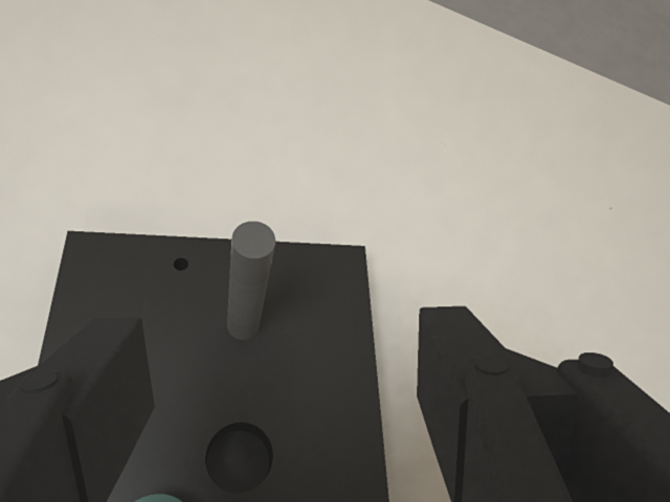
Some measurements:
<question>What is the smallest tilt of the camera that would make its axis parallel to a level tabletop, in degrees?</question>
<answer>59°.</answer>
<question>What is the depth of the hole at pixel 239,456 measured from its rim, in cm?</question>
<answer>1.5 centimeters.</answer>
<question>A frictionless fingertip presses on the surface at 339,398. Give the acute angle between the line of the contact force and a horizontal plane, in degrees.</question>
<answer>90°.</answer>
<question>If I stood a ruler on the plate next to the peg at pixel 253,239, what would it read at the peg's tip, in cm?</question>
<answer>6.4 centimeters.</answer>
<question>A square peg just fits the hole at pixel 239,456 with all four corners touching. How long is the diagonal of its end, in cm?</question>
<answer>2.2 centimeters.</answer>
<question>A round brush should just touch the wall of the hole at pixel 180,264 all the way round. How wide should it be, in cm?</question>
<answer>0.6 centimeters.</answer>
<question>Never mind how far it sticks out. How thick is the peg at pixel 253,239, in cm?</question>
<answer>1.2 centimeters.</answer>
